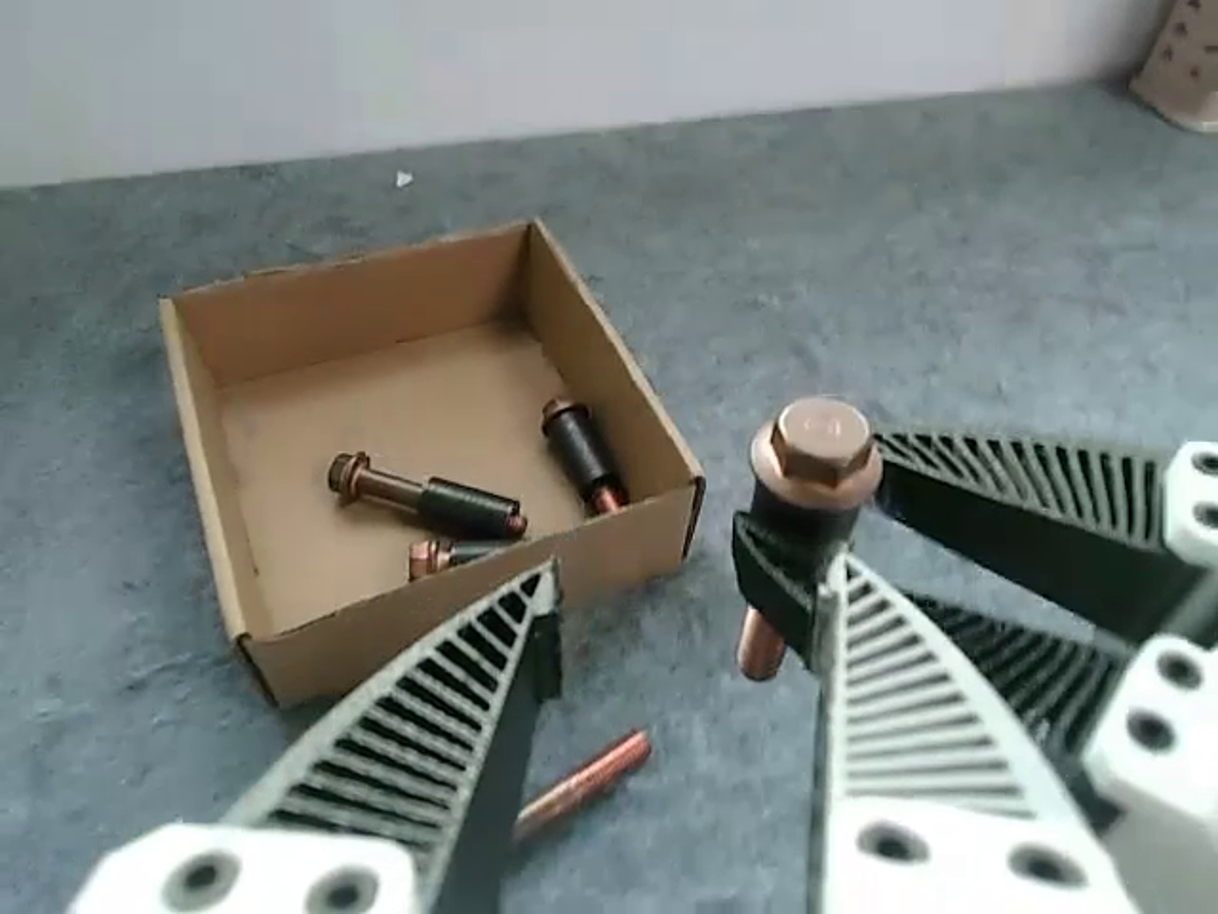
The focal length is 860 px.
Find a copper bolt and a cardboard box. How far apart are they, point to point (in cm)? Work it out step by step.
Copper bolt: pixel (598, 775), depth ≈ 26.4 cm
Cardboard box: pixel (421, 357), depth ≈ 37.9 cm
Gap across the image ≈ 16.3 cm
Depth gap = 37.9 − 26.4 = 11.5 cm
Total distance = √(gap across the image² + depth gap²) = √(16.3² + 11.5²) = 19.9 cm
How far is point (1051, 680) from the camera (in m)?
0.121
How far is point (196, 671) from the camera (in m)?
0.286
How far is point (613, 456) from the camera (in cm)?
33.6
